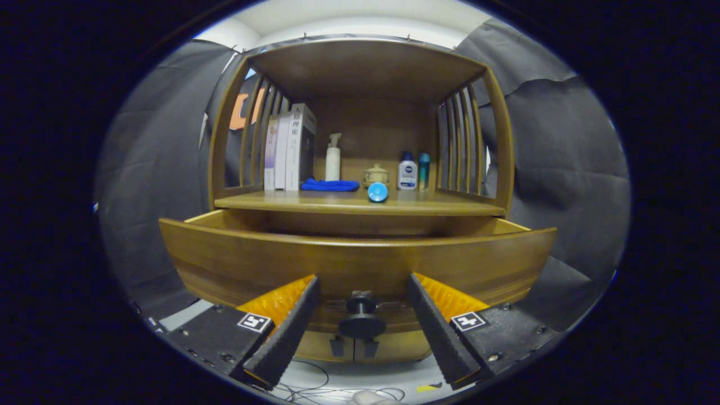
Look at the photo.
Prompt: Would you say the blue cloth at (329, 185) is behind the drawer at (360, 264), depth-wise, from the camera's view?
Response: yes

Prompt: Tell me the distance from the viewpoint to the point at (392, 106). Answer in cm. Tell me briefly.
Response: The distance from the camera to the point at (392, 106) is 54.1 cm.

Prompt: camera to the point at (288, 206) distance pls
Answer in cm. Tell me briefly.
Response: The camera is separated from the point at (288, 206) by 24.3 cm.

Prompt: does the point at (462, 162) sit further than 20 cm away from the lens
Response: yes

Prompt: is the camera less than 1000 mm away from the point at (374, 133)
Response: yes

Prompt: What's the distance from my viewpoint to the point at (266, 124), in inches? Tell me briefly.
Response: The point at (266, 124) is at a depth of 14.9 in.

